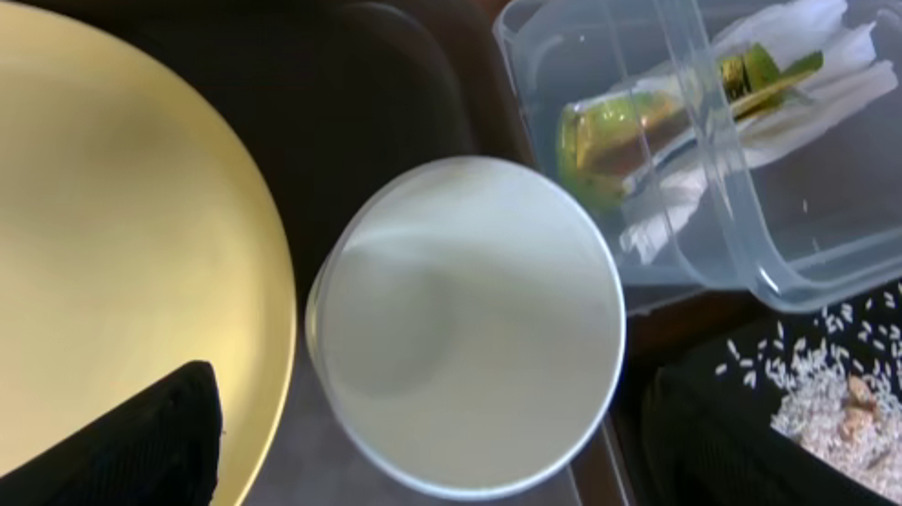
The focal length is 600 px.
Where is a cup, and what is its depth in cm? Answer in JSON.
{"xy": [428, 346], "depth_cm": 19.7}
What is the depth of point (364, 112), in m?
0.225
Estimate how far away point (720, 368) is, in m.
0.260
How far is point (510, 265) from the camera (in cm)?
16.4
